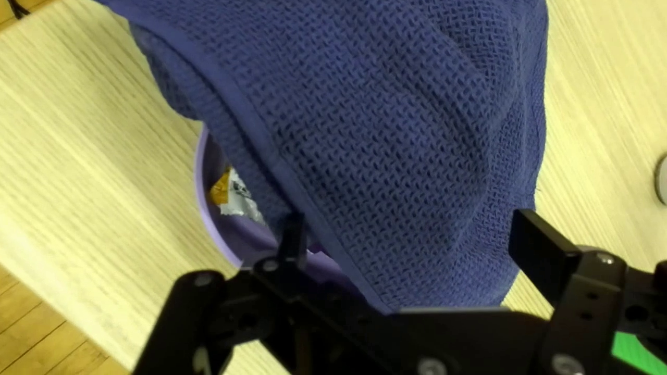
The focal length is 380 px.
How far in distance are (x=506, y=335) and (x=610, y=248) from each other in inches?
12.78

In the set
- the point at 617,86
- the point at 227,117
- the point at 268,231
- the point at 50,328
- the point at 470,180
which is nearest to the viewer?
the point at 227,117

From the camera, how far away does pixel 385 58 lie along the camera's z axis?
6.48 inches

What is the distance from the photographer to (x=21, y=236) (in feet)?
0.556

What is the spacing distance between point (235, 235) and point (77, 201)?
7.4 cm

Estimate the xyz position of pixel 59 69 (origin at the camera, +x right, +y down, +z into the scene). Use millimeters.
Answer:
(-128, -52, 175)

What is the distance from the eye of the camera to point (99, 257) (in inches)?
7.15

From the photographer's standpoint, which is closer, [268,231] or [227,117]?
[227,117]

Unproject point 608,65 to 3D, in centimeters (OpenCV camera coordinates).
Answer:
(23.7, -10.2, 33.2)

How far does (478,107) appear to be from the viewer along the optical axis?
0.165 metres

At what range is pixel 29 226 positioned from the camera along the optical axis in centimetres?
17.1

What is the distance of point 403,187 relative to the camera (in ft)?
0.530

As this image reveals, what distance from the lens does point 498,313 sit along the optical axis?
90 millimetres

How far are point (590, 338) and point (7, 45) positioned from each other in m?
0.234

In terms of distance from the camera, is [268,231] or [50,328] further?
[50,328]

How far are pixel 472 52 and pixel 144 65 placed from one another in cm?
16.4

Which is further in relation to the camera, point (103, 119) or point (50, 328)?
point (50, 328)

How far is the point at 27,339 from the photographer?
2.384 feet

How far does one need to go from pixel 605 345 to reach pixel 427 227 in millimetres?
98

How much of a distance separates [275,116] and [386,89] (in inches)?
2.06

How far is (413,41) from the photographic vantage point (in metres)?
0.163

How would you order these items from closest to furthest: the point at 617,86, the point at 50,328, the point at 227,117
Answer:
the point at 227,117, the point at 617,86, the point at 50,328

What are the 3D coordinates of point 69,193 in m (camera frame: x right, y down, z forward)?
(-0.124, 0.005, 0.177)
